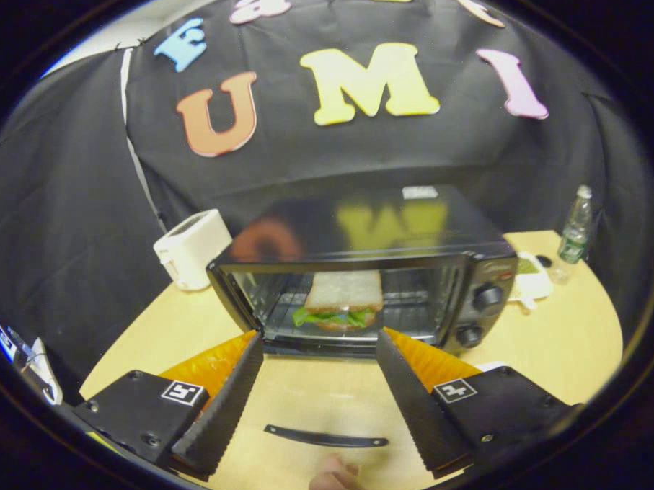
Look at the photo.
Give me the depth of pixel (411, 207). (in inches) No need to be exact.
~11 in

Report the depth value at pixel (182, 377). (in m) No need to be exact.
~0.07 m

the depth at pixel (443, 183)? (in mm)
~585 mm

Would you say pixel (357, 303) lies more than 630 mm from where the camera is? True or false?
False

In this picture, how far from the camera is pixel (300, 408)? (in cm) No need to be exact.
~24 cm

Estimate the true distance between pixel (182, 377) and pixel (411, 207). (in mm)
~303 mm

